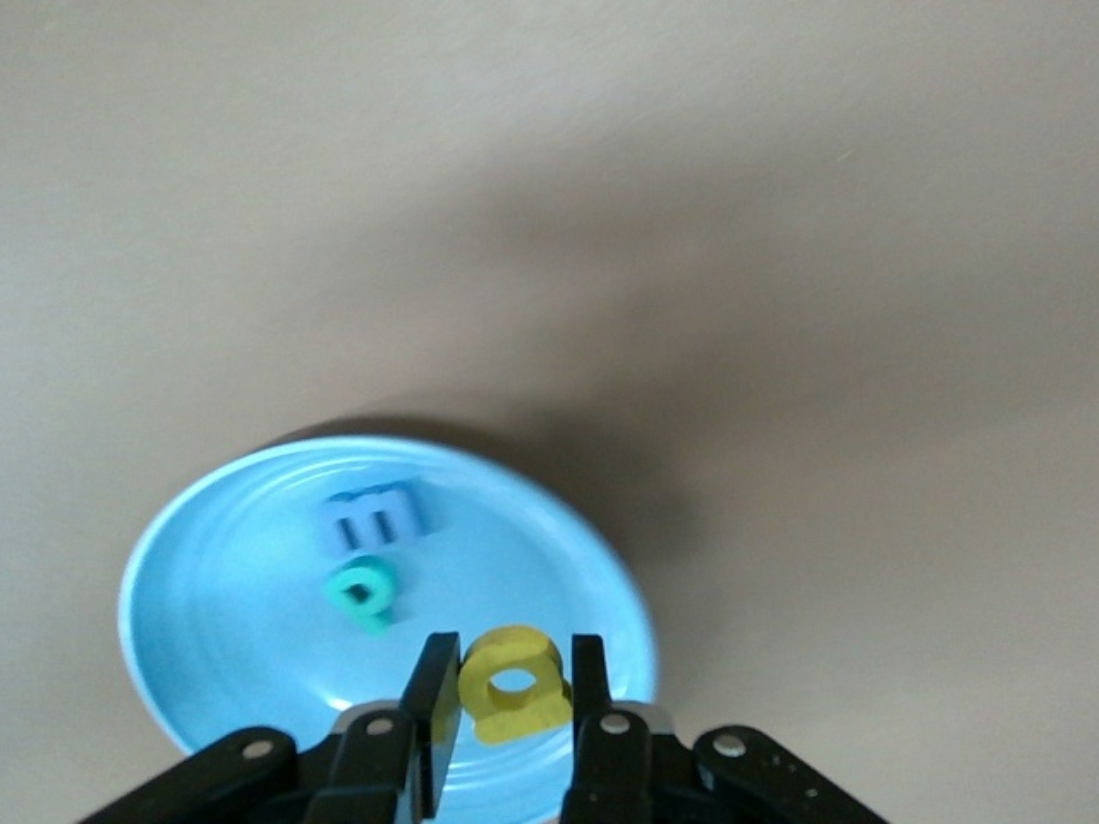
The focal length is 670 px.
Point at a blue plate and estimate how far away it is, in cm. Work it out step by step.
Position in the image: (234, 634)
Edges: (118, 620), (610, 551)
Size in pixels = √((610 − 118)² + (620 − 551)²) = 497 px
True size ≈ 17.8 cm
Depth = focal length × true size / size in pixels = 670 × 17.8 / 497 = 24.0 cm
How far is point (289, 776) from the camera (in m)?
0.108
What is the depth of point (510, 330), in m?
0.216
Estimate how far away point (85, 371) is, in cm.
22.7
